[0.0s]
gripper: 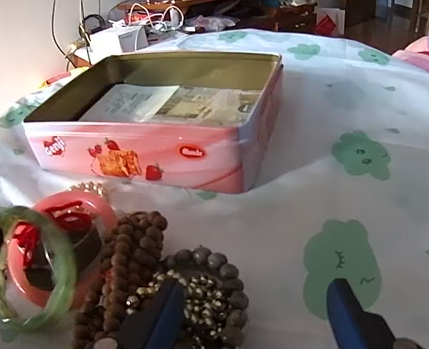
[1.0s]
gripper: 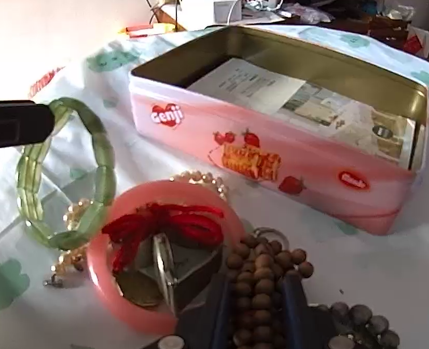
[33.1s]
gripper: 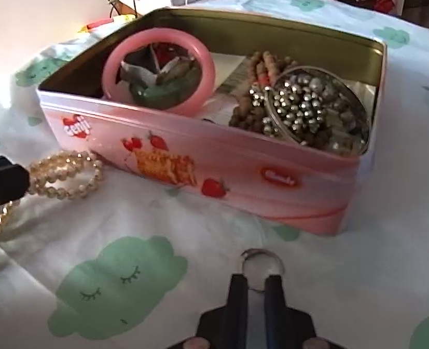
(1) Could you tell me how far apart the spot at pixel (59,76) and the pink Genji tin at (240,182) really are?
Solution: 146 millimeters.
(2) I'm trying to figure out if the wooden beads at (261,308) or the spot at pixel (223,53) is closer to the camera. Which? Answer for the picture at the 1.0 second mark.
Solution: The wooden beads at (261,308).
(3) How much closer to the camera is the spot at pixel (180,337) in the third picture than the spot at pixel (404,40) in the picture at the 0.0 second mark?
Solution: 2578 millimeters.
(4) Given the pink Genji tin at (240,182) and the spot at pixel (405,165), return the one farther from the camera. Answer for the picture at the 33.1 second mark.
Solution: The spot at pixel (405,165).
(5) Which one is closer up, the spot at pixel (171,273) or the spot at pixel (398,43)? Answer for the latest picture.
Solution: The spot at pixel (171,273).
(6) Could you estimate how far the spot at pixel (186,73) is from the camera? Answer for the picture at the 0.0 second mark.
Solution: 326 millimeters.
